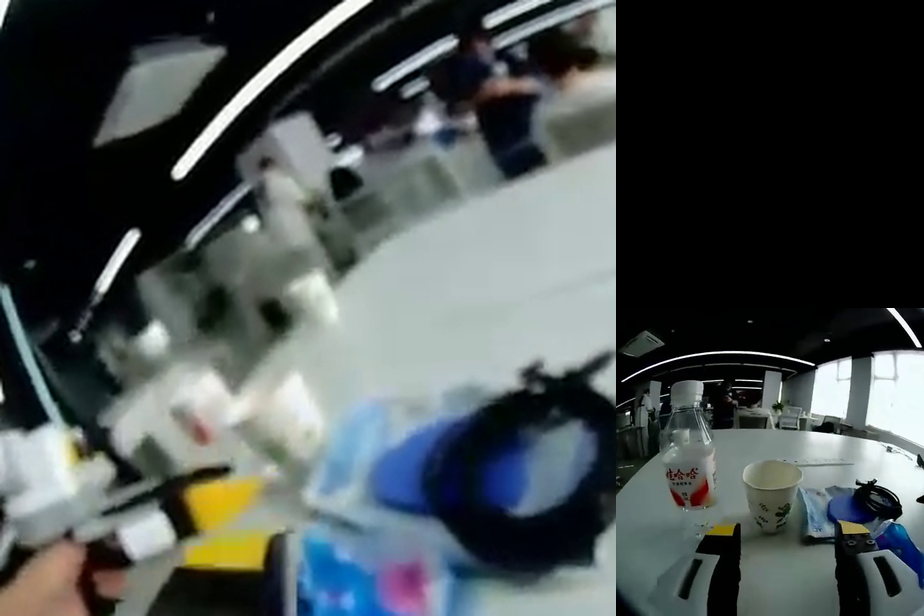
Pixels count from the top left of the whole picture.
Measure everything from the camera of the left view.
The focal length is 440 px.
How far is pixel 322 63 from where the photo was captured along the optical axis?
4.345 metres

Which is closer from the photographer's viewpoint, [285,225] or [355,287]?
[355,287]

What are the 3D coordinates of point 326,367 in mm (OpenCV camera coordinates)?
(23, 75, 556)

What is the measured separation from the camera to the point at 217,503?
257 mm

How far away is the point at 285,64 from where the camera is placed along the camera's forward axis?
12.664 ft

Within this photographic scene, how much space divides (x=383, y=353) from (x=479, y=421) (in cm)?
25.4

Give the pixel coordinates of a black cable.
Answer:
(538,464)

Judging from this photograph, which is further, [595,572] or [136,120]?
[136,120]

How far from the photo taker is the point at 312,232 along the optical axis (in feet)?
11.767

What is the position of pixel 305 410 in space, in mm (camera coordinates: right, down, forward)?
(-4, 78, 331)

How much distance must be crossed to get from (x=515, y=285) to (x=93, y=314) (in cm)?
542.3

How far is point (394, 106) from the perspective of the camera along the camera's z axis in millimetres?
4200

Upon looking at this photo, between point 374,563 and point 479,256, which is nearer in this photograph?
point 374,563

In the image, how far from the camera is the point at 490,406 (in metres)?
0.221

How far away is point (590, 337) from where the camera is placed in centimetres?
25.5

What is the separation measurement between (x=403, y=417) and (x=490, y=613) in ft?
0.568

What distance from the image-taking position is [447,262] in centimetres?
62.3

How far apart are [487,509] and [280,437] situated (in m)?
0.184
